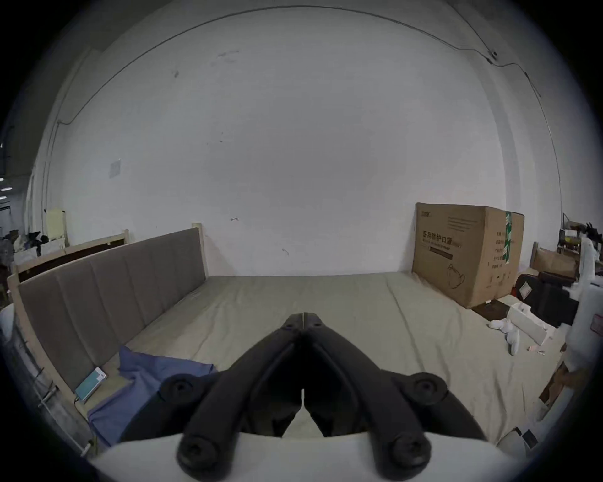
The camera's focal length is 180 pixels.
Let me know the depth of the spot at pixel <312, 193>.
107.1 cm.
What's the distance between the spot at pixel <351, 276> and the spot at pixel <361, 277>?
6.6 cm.
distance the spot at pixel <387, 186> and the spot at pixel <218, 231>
116.3 cm.
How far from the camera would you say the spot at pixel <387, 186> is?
105.4 cm.
